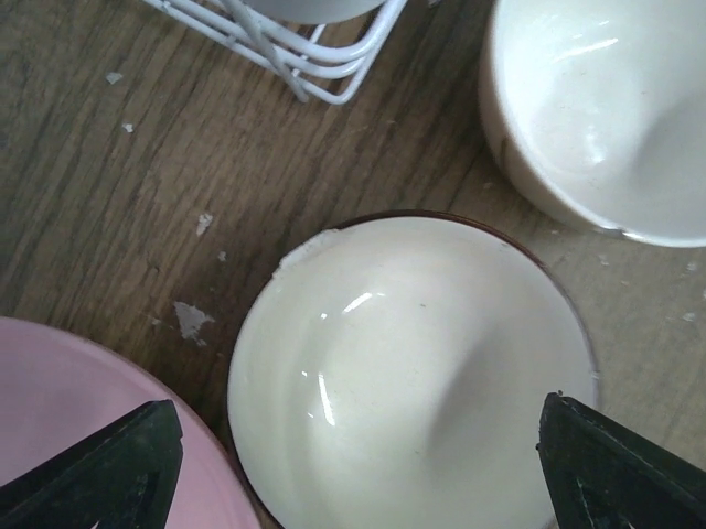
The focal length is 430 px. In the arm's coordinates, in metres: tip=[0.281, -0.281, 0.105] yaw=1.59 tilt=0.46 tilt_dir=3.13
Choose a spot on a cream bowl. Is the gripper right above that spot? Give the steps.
Cream bowl: at (405, 344)
Going straight down, the gripper lands at: (357, 357)
Error right in the picture: about 0.019 m
Error up in the picture: about 0.005 m
Picture right, in the arm's axes = (cos(yaw), sin(yaw)) = (cos(1.59), sin(1.59)) = (-0.019, 1.000)
Picture up, in the arm's axes = (-sin(yaw), cos(yaw)) = (-1.000, -0.019)
Move = error right * picture right + error up * picture up = 0.019 * (-0.019, 1.000) + 0.005 * (-1.000, -0.019) = (-0.005, 0.019) m
Target = tip + move = (0.281, -0.281) + (-0.005, 0.019) = (0.276, -0.262) m
Distance to move = sqrt((-0.005)^2 + 0.019^2) = 0.01965 m
Lined up (within 0.02 m)? 0.01965 < 0.02, so yes
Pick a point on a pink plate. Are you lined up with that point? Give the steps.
Pink plate: at (64, 386)
Going straight down, the gripper lands at: (357, 357)
Error right in the picture: about -0.105 m
Error up in the picture: about -0.005 m
Picture right, in the arm's axes = (cos(yaw), sin(yaw)) = (cos(1.59), sin(1.59)) = (-0.019, 1.000)
Picture up, in the arm's axes = (-sin(yaw), cos(yaw)) = (-1.000, -0.019)
Move = error right * picture right + error up * picture up = -0.105 * (-0.019, 1.000) + (-0.005) * (-1.000, -0.019) = (0.007, -0.105) m
Target = tip + move = (0.281, -0.281) + (0.007, -0.105) = (0.288, -0.386) m
Distance to move = sqrt(0.007^2 + (-0.105)^2) = 0.105 m
Lined up (within 0.02 m)? 0.105 >= 0.02, so no
